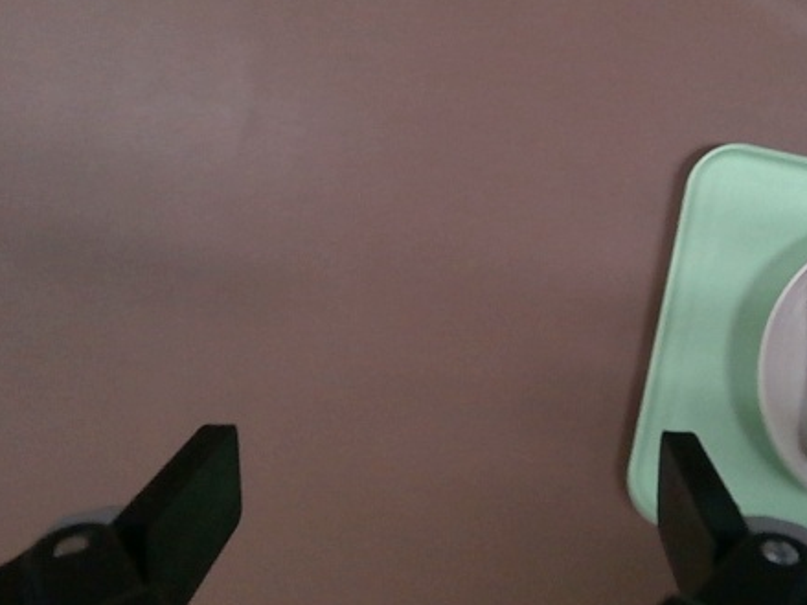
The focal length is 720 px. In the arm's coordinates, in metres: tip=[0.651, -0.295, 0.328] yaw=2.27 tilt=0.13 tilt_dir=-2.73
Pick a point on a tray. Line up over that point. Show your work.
Tray: pixel (760, 210)
Going straight down, the gripper lands at: (464, 311)
Offset right in the picture ~ 0.205 m
Offset up in the picture ~ 0.063 m
Picture right, in the arm's axes = (cos(yaw), sin(yaw)) = (cos(2.27), sin(2.27)) = (-0.644, 0.765)
Picture up, in the arm's axes = (-sin(yaw), cos(yaw)) = (-0.765, -0.644)
Move = offset right * picture right + offset up * picture up = 0.205 * (-0.644, 0.765) + 0.063 * (-0.765, -0.644) = (-0.180, 0.116) m
Goal = tip + move = (0.651, -0.295) + (-0.180, 0.116) = (0.471, -0.179) m
Distance to move = sqrt((-0.180)**2 + 0.116**2) = 0.214 m
Already lined up (within 0.02 m)? 0.214 >= 0.02, so no
